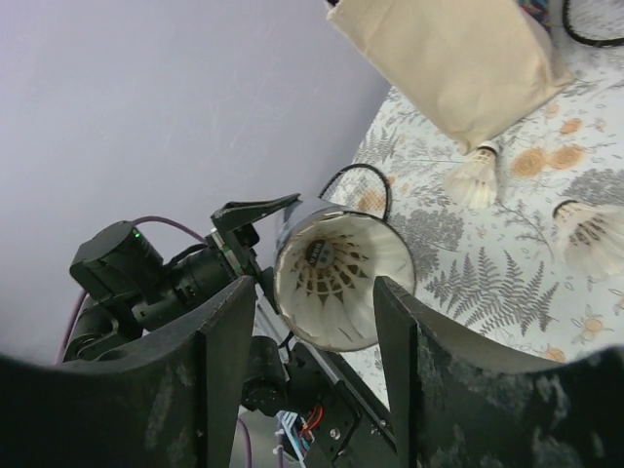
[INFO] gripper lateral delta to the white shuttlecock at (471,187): right: 0.186 meters
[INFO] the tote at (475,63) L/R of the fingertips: right
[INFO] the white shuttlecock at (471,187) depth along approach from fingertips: 0.253 meters
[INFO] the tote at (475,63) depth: 0.443 meters
